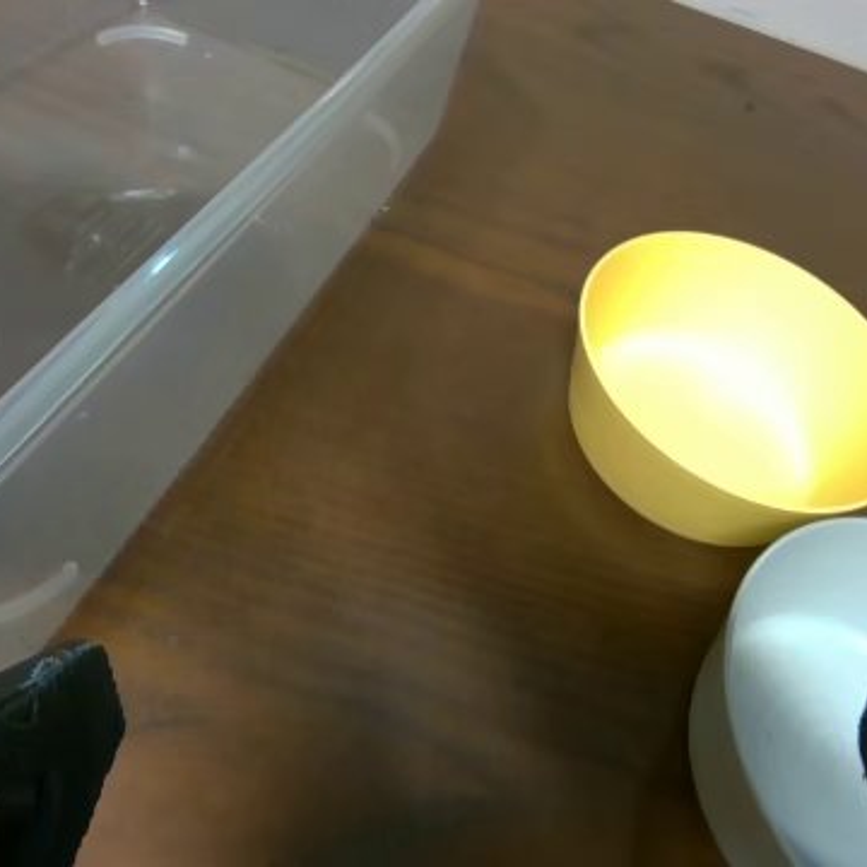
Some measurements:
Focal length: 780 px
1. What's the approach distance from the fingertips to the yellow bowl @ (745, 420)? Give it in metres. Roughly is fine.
0.21 metres.
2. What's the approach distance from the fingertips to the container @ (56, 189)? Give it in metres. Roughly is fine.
0.23 metres.
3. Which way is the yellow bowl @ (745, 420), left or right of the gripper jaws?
Right.
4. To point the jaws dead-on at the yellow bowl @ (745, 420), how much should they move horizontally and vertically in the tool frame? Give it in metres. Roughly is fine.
Right 0.10 metres, then down 0.05 metres.
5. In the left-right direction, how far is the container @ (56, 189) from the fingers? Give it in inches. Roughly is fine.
Left 6 inches.
